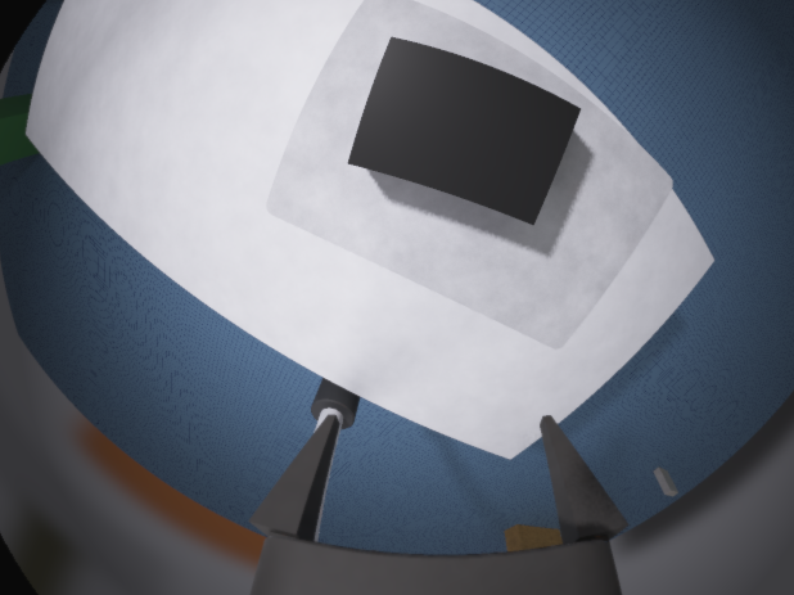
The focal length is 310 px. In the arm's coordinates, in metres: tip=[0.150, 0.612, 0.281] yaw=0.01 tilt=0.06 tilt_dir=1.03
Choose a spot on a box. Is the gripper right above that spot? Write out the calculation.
Box: pixel (463, 129)
Going straight down, the gripper lands at: (435, 236)
Offset right in the picture ≈ 0.031 m
Offset up in the picture ≈ 0.139 m
Picture right, in the arm's axes = (cos(yaw), sin(yaw)) = (cos(0.01), sin(0.01)) = (1.000, 0.010)
Picture up, in the arm's axes = (-sin(yaw), cos(yaw)) = (-0.010, 1.000)
Move = offset right * picture right + offset up * picture up = 0.031 * (1.000, 0.010) + 0.139 * (-0.010, 1.000) = (0.030, 0.139) m
Goal = tip + move = (0.150, 0.612) + (0.030, 0.139) = (0.180, 0.751) m
Distance to move = sqrt(0.030^2 + 0.139^2) = 0.142 m
Lined up (within 0.02 m)? 0.142 >= 0.02, so no
